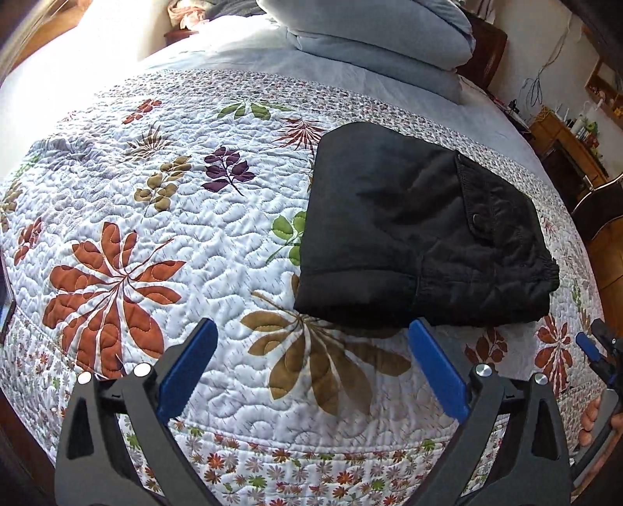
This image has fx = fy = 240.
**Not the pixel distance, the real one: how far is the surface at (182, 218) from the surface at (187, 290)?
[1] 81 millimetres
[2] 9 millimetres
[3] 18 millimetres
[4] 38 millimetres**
1

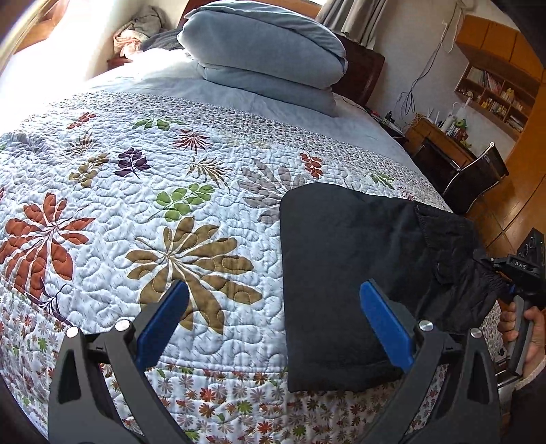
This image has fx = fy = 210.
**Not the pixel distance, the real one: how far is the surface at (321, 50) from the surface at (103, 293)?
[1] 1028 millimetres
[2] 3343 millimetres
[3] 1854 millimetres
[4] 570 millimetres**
1

